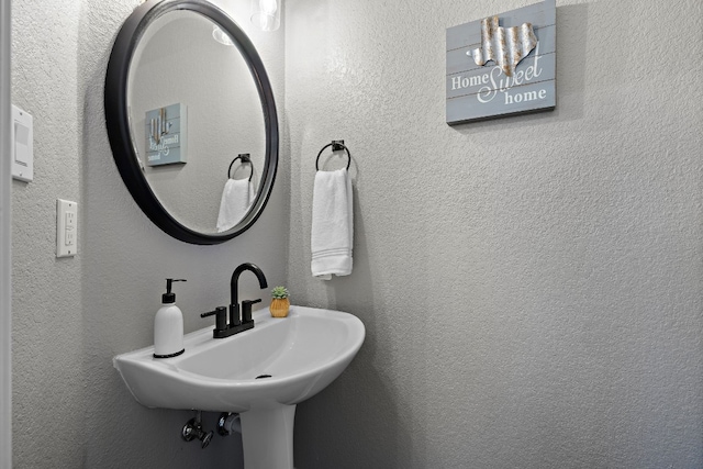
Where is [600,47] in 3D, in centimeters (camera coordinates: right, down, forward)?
(73, -55, 114)

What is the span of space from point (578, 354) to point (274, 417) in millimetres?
935

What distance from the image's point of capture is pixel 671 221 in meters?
1.07

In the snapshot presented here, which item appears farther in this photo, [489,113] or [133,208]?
[489,113]

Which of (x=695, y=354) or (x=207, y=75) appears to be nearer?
(x=695, y=354)

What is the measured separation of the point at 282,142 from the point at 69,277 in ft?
3.17

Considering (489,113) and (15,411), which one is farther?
(489,113)

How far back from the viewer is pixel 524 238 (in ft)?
4.04

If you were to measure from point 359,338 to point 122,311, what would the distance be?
67 centimetres

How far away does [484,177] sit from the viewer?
1.28 meters

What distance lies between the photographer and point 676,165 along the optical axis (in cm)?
107

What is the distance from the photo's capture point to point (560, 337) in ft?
3.90

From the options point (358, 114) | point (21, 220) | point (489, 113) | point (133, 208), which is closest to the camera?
point (21, 220)

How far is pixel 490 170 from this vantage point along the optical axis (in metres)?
1.28

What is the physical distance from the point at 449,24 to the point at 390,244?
2.60 feet

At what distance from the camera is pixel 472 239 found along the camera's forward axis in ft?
4.26

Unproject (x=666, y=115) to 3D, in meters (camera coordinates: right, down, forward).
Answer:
(0.88, -0.33, 1.08)

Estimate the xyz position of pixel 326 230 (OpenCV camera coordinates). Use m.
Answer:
(-0.09, -0.02, 1.45)

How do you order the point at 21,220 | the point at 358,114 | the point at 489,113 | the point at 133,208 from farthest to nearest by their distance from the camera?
1. the point at 358,114
2. the point at 489,113
3. the point at 133,208
4. the point at 21,220

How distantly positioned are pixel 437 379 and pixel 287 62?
4.58ft

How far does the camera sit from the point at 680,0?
1.06 metres

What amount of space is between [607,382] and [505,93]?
3.04 feet

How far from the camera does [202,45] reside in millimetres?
1256
